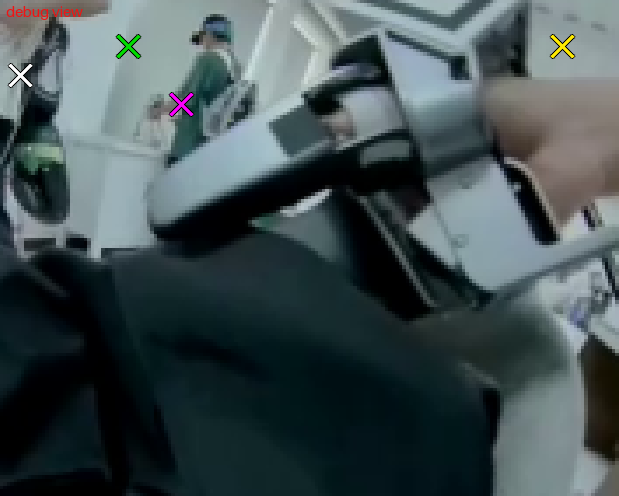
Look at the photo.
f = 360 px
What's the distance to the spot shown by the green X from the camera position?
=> 234 cm.
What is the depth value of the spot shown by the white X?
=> 98 cm.
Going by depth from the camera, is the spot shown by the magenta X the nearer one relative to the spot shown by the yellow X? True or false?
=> True.
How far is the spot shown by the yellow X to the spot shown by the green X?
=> 368 cm.
